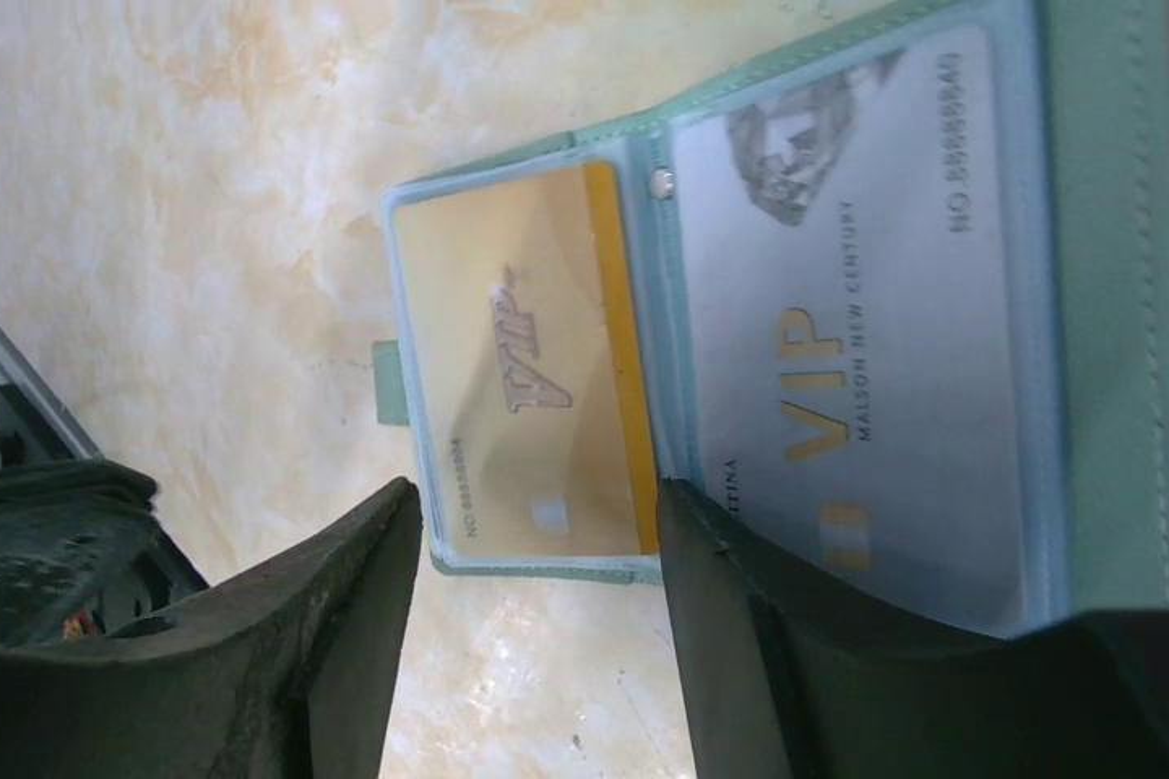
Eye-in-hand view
> Turn this picture upside down. Is the wallet seen at (x=801, y=291) then on the left or right of the gold card seen at (x=510, y=247)?
Left.
> As a diptych made by cutting this image in two, which panel omits the wallet seen at (x=801, y=291), right or left?
Left.
> Tap the silver VIP credit card seen at (x=840, y=177) on its side nearest the gold card seen at (x=510, y=247). Does it scoot left or right as the camera sees it?
Right.
